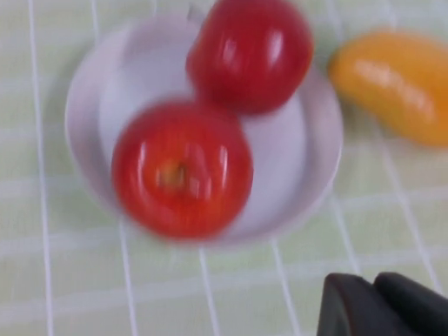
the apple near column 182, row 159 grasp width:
7.9 cm
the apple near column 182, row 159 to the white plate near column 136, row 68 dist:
13.9 cm
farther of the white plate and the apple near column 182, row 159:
The white plate
